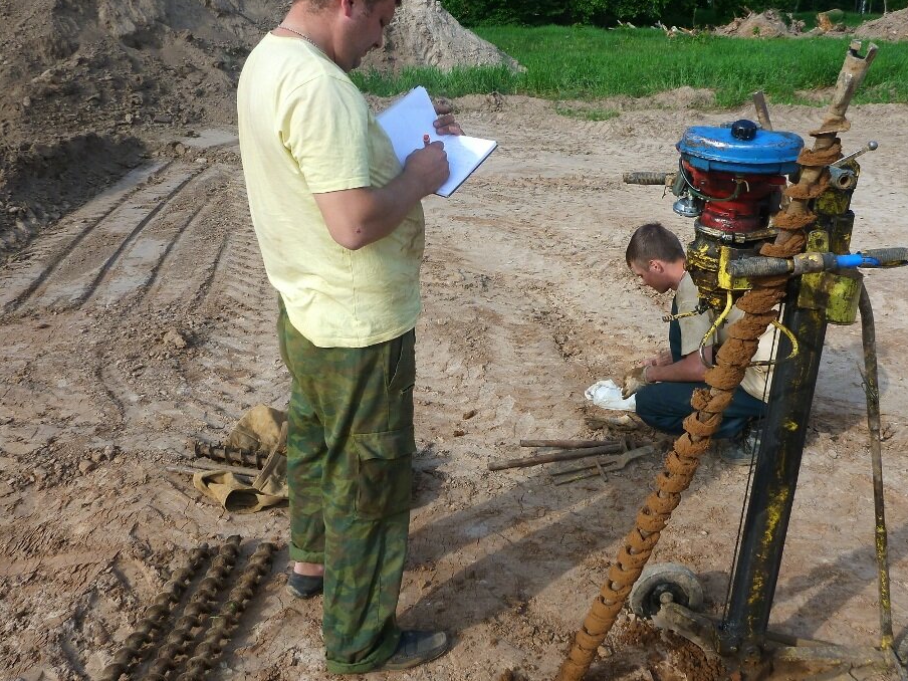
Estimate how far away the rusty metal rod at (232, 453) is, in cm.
388.9
